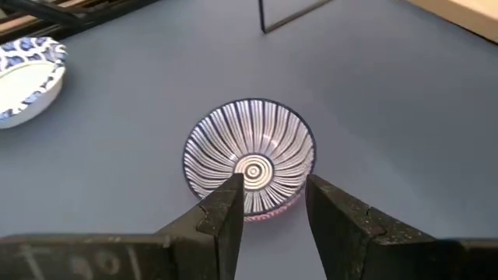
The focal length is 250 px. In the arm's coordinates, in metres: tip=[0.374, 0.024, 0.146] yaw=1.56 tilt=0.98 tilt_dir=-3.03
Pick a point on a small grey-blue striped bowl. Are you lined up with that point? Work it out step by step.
Small grey-blue striped bowl: pixel (249, 163)
Where the gripper would land if lowered vertically: (290, 249)
Offset right in the picture ≈ -0.035 m
Offset up in the picture ≈ 0.084 m
Picture right, in the arm's axes = (cos(yaw), sin(yaw)) = (cos(1.56), sin(1.56)) = (0.011, 1.000)
Picture up, in the arm's axes = (-sin(yaw), cos(yaw)) = (-1.000, 0.011)
Move = offset right × picture right + offset up × picture up = -0.035 × (0.011, 1.000) + 0.084 × (-1.000, 0.011) = (-0.084, -0.034) m
Target = tip + move = (0.374, 0.024) + (-0.084, -0.034) = (0.290, -0.010) m
Distance to move = √((-0.084)² + (-0.034)²) = 0.091 m
Lined up (within 0.02 m)? 0.091 ≥ 0.02, so no
